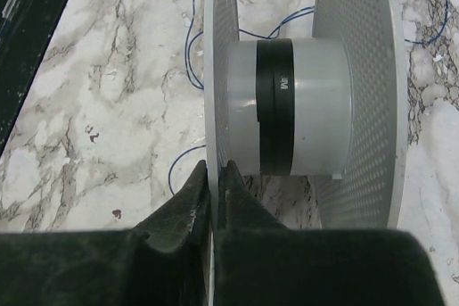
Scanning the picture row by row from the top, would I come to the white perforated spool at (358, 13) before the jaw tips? Yes.
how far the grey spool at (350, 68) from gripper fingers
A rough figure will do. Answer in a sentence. Distance is 3 inches.
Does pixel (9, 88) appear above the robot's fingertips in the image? Yes.
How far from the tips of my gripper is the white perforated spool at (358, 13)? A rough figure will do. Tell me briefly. 4 inches away.
